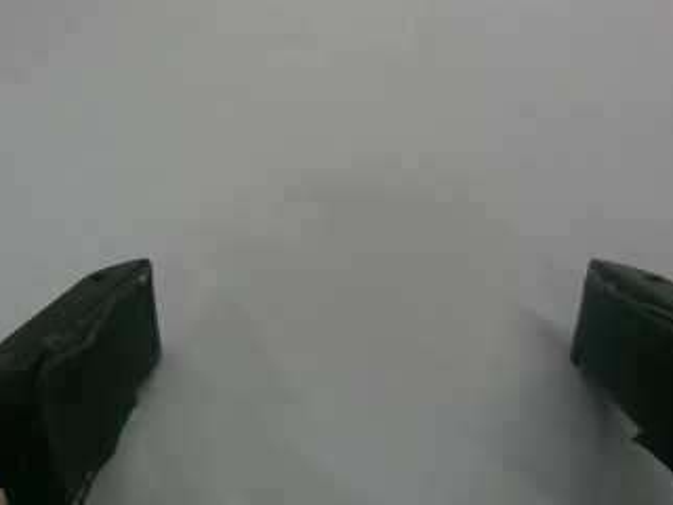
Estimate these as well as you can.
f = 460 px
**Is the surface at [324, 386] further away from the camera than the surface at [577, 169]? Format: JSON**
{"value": false}

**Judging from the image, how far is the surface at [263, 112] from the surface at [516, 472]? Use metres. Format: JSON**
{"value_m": 0.119}

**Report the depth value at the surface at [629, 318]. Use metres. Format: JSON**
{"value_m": 0.072}

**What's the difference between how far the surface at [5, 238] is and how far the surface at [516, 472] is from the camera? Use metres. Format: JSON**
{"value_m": 0.031}

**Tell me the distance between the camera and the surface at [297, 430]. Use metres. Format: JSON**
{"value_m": 0.089}

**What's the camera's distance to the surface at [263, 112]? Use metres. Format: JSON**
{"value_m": 0.145}

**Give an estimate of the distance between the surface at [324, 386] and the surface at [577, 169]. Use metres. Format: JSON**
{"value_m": 0.094}

